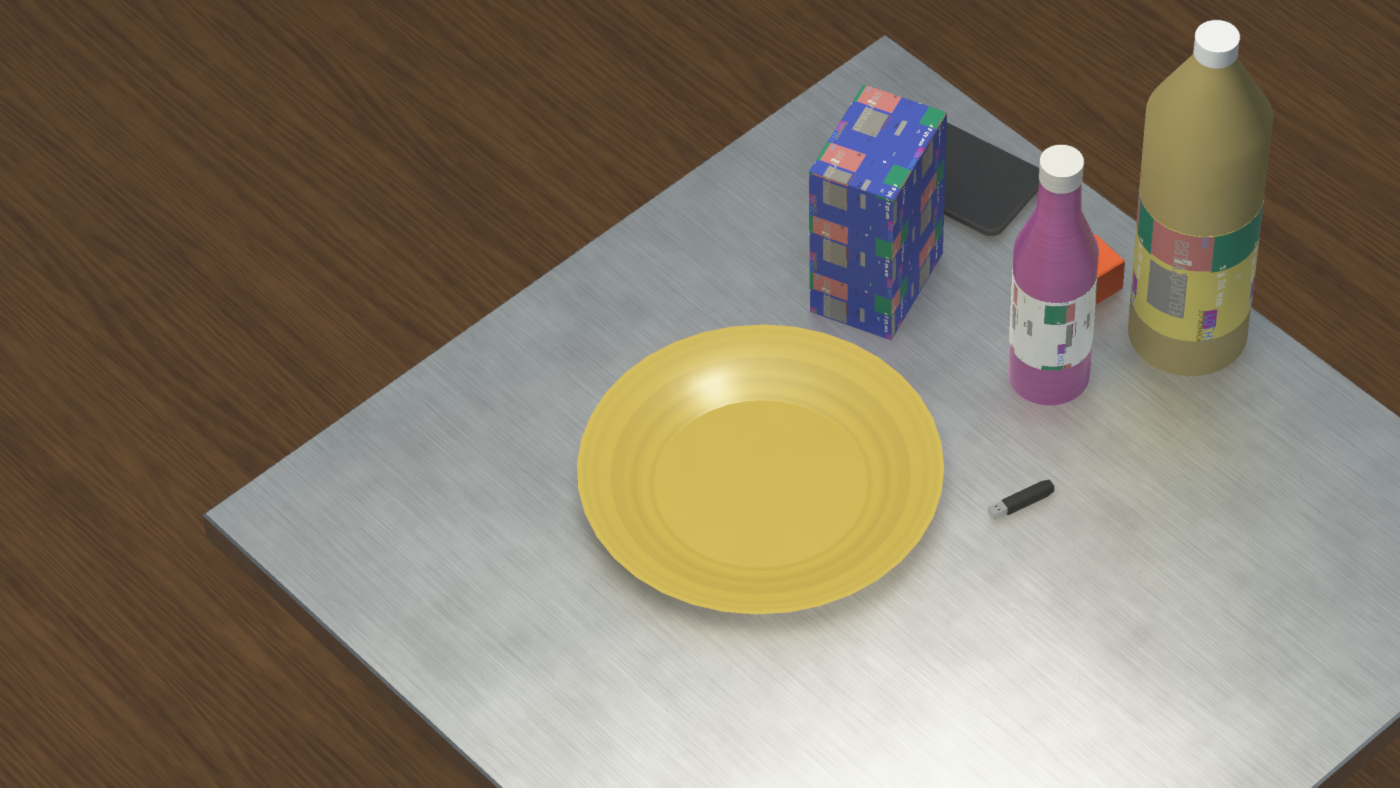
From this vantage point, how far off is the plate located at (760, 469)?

~3.01 m

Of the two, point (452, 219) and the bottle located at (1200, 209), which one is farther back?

point (452, 219)

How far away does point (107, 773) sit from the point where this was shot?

~3.98 m

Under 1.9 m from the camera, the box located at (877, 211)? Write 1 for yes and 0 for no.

0

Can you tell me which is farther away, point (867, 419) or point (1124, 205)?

point (1124, 205)

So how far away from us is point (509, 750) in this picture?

~2.87 m

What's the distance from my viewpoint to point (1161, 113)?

~2.89 m

